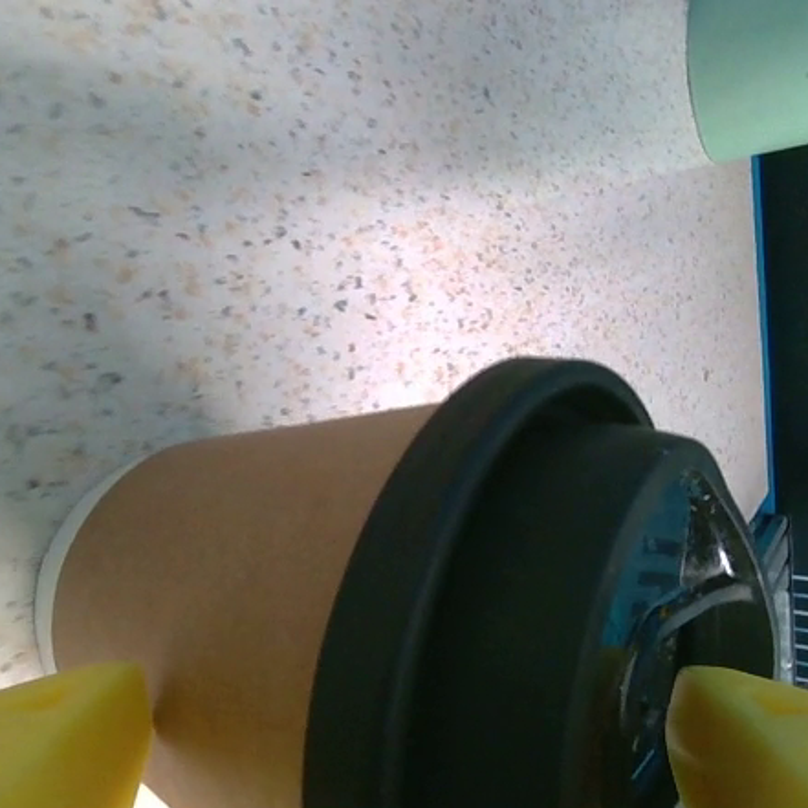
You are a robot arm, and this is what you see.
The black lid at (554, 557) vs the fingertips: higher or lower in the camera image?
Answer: higher
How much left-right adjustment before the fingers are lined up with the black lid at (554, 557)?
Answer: right: 1.4 cm
